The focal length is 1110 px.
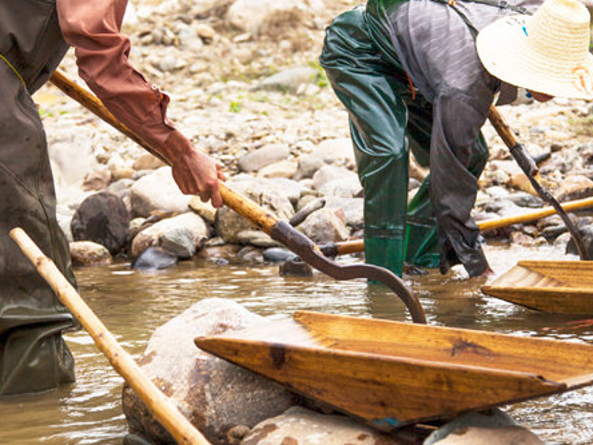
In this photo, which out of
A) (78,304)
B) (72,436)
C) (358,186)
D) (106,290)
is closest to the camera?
(78,304)

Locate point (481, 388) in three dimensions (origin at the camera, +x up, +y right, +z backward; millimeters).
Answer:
(-415, 465, -2802)

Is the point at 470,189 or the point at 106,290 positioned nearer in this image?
the point at 470,189

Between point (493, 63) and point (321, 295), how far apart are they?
1.65 m

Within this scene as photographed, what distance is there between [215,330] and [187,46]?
8116 mm

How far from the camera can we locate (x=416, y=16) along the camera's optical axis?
4.87m

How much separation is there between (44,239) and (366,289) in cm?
240

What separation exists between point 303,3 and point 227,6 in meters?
1.02

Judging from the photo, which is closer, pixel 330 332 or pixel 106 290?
pixel 330 332

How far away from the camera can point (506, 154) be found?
7.74 m

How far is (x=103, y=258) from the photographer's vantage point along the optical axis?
6.68 metres

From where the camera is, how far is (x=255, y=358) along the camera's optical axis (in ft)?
10.5

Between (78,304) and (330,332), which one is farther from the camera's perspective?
(330,332)

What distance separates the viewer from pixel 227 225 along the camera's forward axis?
6.74 meters

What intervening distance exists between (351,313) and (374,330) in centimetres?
151

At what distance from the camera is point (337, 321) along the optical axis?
3655 mm

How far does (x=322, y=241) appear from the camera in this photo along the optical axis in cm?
627

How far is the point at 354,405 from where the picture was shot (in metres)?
3.10

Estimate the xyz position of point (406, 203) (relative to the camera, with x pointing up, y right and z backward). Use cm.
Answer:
(9, 50, -501)

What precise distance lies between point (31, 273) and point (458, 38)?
2.12 m

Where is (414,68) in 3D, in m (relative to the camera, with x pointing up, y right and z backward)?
(0.68, 0.52, -4.88)

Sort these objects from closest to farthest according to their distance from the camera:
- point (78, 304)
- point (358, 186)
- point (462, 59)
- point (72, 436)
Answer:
1. point (78, 304)
2. point (72, 436)
3. point (462, 59)
4. point (358, 186)

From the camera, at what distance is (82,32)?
10.3 ft
